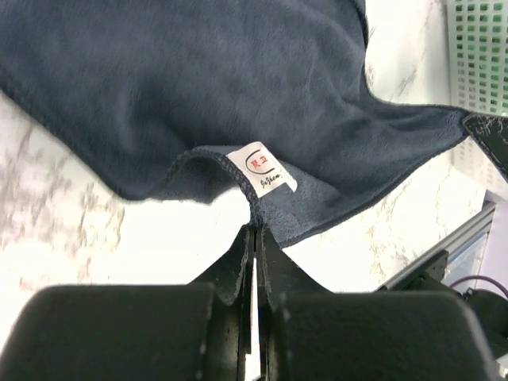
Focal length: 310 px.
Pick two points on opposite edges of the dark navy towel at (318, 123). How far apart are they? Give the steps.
True span ≈ 30.3 cm
Opposite edges: (41, 123), (474, 123)
Span in pixels = 474 - 41 = 433 px
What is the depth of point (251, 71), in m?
0.18
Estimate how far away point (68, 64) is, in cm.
15.5
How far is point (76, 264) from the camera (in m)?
0.21
